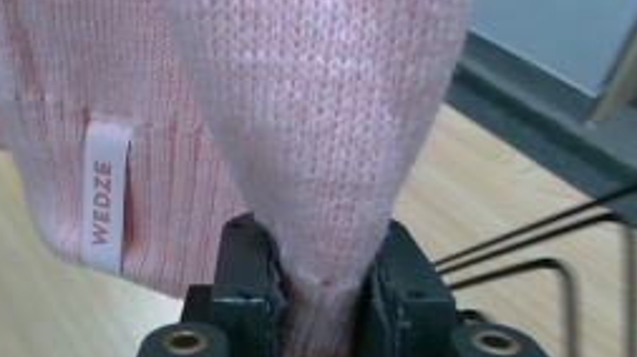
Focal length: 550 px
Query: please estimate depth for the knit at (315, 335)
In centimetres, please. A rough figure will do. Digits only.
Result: 9
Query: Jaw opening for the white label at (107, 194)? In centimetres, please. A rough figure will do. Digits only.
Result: 1
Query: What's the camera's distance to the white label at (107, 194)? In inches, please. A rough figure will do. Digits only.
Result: 6
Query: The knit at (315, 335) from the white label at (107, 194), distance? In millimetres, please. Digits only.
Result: 83
